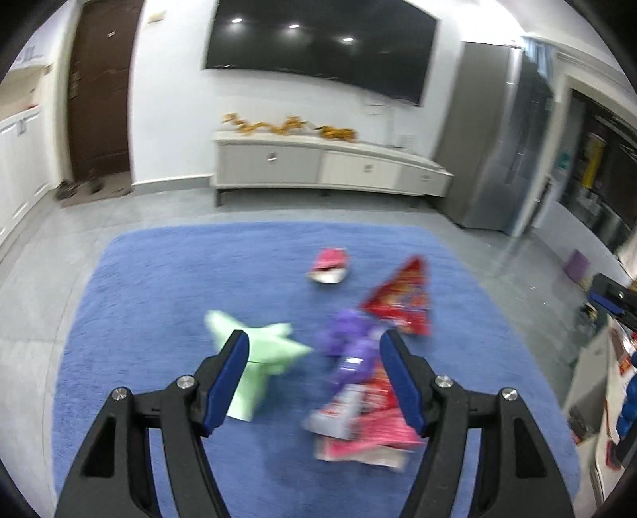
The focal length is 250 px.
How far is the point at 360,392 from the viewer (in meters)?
0.152

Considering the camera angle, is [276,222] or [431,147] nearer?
[276,222]

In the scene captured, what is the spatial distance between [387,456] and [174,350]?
19.4 centimetres

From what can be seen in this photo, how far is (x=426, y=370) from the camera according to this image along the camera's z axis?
79mm

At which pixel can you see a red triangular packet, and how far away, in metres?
[402, 302], 0.246 metres

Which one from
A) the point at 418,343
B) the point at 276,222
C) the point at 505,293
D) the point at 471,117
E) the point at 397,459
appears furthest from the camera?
the point at 471,117

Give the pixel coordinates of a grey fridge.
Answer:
(497,139)

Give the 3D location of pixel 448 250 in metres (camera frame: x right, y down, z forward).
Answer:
(0.246, -0.034, 0.406)

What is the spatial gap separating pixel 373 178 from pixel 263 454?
168.4 cm

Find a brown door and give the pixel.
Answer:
(99,92)

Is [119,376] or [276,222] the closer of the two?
[119,376]

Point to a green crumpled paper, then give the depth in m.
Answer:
(262, 358), 0.166 m

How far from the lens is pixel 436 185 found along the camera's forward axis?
1795mm

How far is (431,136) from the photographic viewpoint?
1.775m

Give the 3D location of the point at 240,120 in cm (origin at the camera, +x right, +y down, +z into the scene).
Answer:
(-43.3, -85.4, 118.2)

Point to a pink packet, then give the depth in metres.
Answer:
(358, 426), 0.142 metres

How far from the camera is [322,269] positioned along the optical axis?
10.72 inches

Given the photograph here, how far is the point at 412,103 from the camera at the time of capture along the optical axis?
4.770 ft

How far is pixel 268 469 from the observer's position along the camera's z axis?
12.6 cm

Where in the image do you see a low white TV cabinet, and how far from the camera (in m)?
(327, 167), 1.417 m

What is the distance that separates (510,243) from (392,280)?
256.8 cm

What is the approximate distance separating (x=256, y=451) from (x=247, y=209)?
1.348 metres

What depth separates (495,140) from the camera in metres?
1.288
